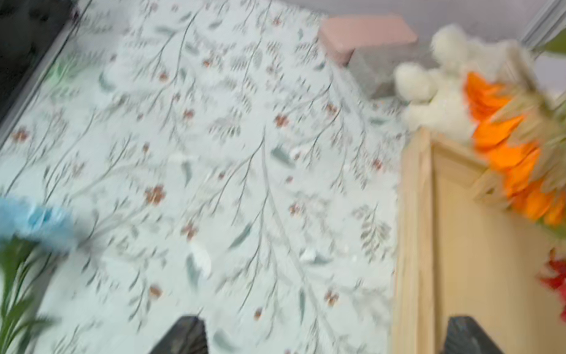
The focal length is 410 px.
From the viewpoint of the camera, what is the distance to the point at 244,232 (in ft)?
1.339

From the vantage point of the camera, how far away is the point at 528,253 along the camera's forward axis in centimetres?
48.8

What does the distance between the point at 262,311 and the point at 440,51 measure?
34.5cm

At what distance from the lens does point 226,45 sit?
53.6cm

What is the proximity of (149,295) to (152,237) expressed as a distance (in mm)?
46

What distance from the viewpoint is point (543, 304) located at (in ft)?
1.493

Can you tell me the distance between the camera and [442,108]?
0.499 m

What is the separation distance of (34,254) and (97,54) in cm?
22.3

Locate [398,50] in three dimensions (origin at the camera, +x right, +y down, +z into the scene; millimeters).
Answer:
(175, -176, 579)

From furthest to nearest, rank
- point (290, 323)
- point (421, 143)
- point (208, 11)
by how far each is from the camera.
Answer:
1. point (208, 11)
2. point (421, 143)
3. point (290, 323)

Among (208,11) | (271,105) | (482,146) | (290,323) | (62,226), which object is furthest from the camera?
(208,11)

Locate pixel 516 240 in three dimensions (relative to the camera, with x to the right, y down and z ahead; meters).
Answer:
(0.286, 0.071, 0.492)

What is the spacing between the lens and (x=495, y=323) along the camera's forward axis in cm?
42.8

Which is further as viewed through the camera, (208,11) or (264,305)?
(208,11)

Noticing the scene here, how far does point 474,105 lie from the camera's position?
20.5cm

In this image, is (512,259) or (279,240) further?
(512,259)

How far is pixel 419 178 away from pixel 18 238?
1.165 ft

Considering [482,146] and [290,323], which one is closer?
[482,146]

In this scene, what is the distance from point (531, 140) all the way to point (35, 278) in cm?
35.2

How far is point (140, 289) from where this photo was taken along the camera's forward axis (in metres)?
0.360

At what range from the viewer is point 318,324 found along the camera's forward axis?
382 mm

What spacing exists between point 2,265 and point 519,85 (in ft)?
1.209

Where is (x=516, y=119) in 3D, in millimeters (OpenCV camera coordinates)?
(118, -27, 195)
